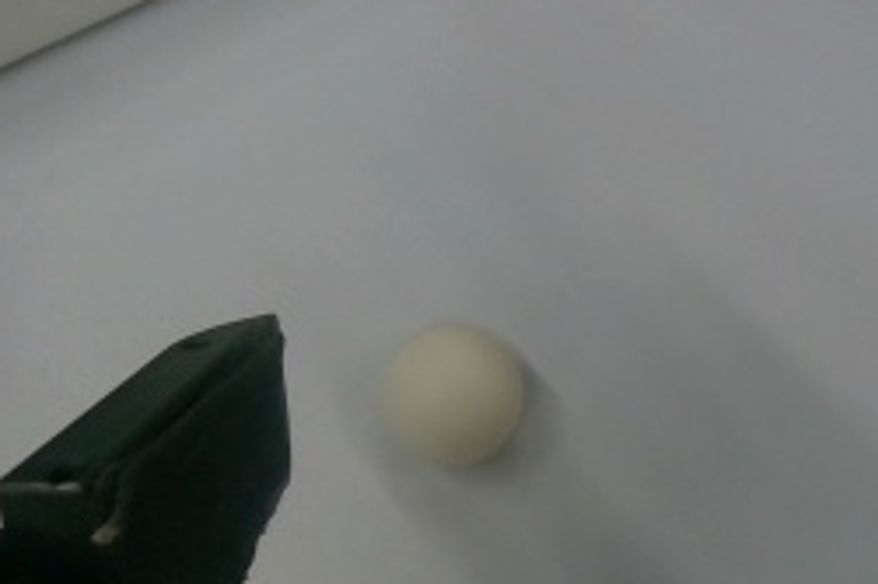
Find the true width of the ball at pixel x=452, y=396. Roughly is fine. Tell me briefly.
A gripper closing on the ball at pixel x=452, y=396 needs an opening of about 0.04 metres.
